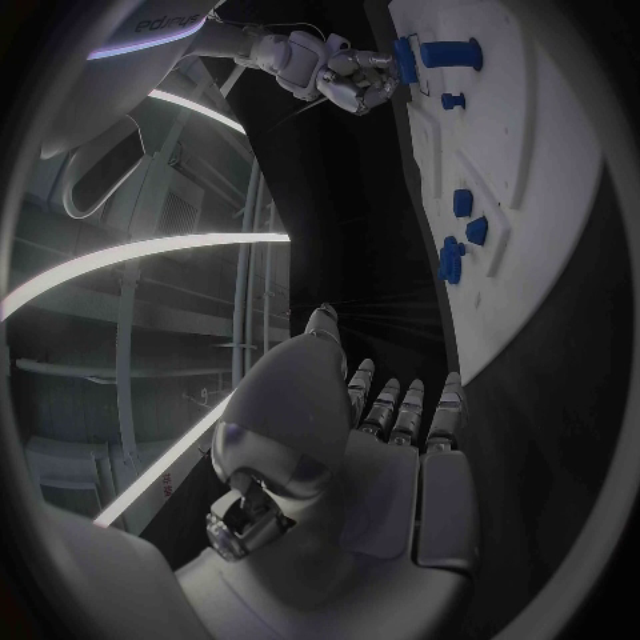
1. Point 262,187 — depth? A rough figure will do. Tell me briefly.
That's 2.3 m.
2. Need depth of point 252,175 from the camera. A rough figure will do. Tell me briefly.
Around 2.3 m.
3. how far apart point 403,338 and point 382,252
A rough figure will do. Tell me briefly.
0.6 m or so.
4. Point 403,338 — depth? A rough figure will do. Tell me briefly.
That's 1.0 m.
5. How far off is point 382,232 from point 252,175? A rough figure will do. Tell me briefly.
Estimated: 2.2 m.
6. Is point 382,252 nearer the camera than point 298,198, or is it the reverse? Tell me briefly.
Point 382,252, by the look of it.
